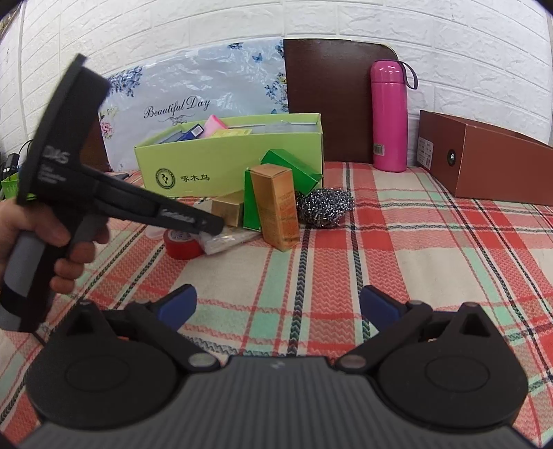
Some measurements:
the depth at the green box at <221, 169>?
around 0.335 m

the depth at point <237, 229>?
around 0.261 m

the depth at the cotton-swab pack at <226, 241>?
around 0.249 m

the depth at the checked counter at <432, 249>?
around 0.230 m

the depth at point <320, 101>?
around 0.428 m

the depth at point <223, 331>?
around 0.169 m

